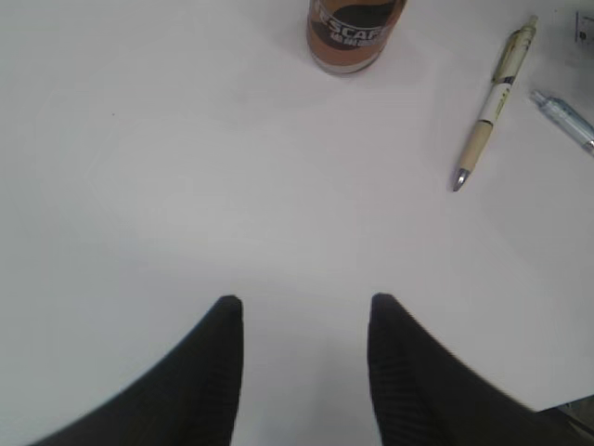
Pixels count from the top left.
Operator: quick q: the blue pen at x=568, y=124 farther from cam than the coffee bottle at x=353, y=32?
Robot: Yes
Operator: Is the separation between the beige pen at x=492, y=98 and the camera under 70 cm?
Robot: Yes
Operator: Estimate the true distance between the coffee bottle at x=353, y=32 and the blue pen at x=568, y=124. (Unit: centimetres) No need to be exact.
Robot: About 19 cm
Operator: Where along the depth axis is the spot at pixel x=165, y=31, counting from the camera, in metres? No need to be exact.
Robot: About 0.33 m
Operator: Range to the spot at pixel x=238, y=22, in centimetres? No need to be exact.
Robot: About 34 cm
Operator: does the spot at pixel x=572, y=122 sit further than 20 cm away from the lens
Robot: Yes
